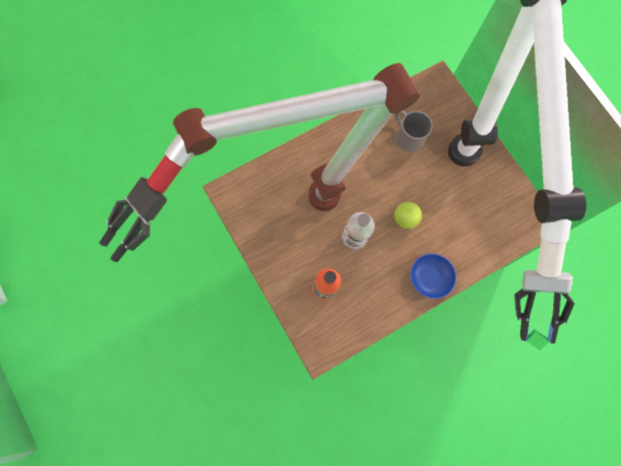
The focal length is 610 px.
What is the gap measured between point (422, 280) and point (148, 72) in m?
1.57

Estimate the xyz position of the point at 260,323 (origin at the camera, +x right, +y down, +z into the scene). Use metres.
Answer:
(-0.189, 0.343, 2.316)

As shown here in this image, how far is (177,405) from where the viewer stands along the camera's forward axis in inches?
87.28

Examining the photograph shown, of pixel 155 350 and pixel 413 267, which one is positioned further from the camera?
pixel 155 350

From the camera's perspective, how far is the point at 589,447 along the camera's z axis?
228.2 centimetres

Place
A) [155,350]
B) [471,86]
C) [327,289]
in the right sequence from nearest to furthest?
[327,289] < [471,86] < [155,350]

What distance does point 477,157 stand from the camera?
170.8 centimetres

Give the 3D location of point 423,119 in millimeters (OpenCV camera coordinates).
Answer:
(309, -310, 1698)

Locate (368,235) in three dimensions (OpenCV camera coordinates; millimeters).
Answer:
(143, 6, 1535)

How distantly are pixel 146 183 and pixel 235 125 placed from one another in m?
0.22

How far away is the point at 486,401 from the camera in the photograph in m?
2.30

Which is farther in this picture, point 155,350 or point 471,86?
point 155,350

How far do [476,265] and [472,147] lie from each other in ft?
1.03

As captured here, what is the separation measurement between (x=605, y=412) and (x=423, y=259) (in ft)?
3.93

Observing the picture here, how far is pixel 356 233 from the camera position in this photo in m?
1.53

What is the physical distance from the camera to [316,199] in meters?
1.64

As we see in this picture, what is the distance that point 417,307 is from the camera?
1.62 metres

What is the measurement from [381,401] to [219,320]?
2.199 feet

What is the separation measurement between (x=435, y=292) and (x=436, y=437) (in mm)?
867

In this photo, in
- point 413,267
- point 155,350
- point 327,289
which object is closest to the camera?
point 327,289

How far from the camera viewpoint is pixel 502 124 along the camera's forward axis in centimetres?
192.8

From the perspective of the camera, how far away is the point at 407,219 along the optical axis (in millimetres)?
1621
